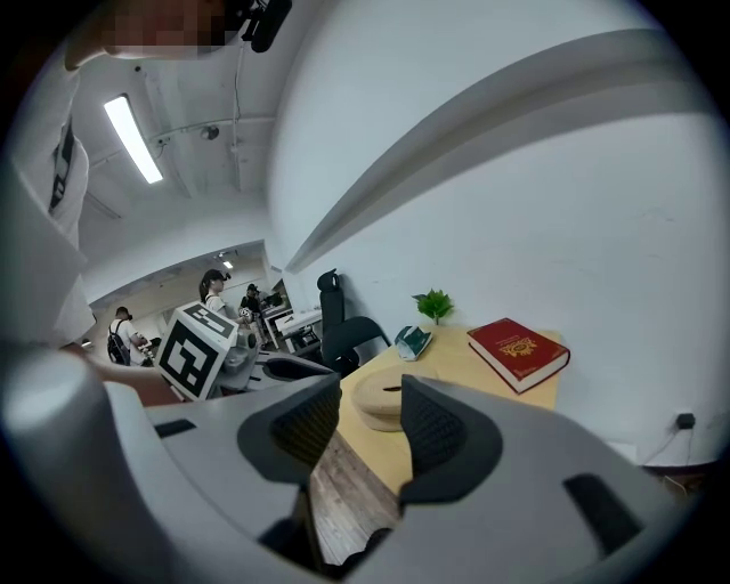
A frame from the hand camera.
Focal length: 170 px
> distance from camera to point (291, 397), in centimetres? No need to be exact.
6
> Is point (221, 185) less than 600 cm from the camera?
Yes
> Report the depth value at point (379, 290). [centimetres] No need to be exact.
111
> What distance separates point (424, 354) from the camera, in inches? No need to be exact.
24
